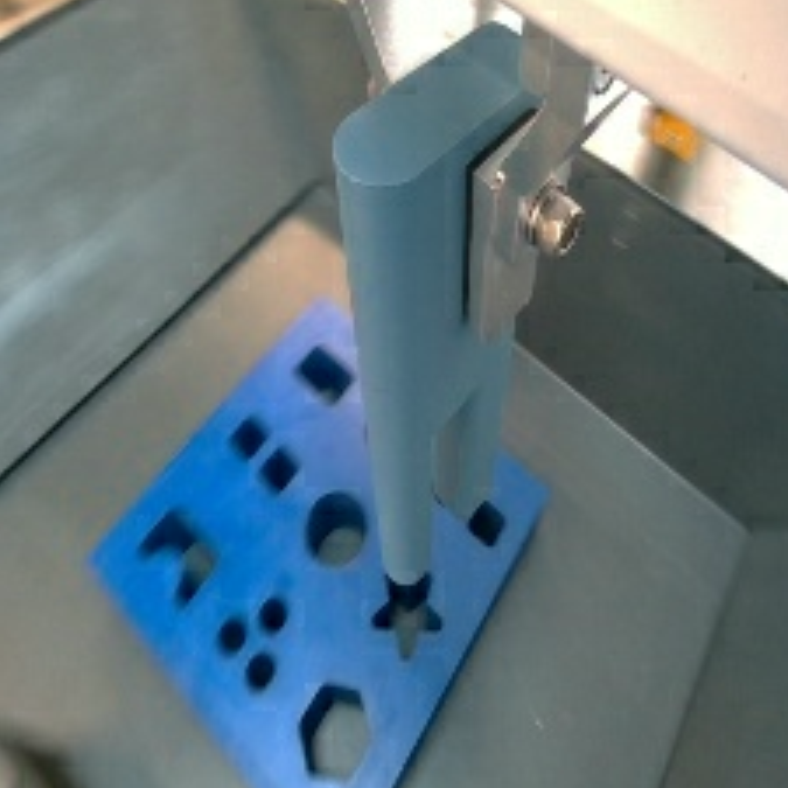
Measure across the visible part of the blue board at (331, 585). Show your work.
Real size ≈ 22.5 cm
Opposite edges: (180, 455), (445, 683)
Apparent size = √((445 - 180)² + (683 - 455)²) = 350 px
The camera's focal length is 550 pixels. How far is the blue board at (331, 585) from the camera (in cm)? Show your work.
Distance = focal length · real size / apparent size = 550 · 22.5 / 350 = 35.4 cm
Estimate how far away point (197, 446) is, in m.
0.404
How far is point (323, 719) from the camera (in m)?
0.367
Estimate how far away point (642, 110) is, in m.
0.442
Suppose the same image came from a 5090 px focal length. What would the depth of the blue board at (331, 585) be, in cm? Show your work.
Distance = focal length · real size / apparent size = 5090 · 22.5 / 350 = 327.2 cm
